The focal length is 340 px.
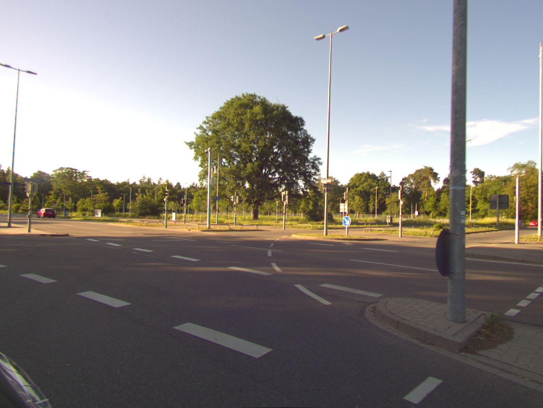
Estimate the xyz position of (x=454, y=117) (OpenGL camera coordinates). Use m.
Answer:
(2.31, 1.05, -4.18)

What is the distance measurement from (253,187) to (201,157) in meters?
10.5

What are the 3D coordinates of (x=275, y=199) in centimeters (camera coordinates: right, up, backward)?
(67, 72, -5897)

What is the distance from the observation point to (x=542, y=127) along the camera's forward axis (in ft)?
78.8

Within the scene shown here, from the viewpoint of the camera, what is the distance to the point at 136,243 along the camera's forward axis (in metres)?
15.2

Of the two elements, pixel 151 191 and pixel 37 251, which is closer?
pixel 37 251

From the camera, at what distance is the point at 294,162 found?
51.0m

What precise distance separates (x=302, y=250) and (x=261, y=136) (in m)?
40.9

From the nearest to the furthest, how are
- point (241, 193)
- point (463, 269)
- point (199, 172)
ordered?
point (463, 269) → point (241, 193) → point (199, 172)

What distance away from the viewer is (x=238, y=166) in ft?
160

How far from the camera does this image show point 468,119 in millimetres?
4075

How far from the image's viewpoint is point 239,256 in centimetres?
1107

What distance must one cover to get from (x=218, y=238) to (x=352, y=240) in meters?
7.32

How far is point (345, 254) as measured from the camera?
37.9 ft

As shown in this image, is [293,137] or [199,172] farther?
[199,172]

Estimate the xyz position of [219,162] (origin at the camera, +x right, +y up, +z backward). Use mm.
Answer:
(-7350, 5767, -48752)

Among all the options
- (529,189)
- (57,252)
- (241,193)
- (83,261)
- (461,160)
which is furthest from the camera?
(529,189)

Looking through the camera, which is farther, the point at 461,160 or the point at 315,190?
the point at 315,190

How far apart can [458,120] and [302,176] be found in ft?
158

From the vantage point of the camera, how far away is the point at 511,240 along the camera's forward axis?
67.9ft

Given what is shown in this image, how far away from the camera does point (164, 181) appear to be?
5785 cm

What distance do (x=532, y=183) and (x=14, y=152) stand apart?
9304cm

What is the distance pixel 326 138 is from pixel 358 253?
9.99 metres
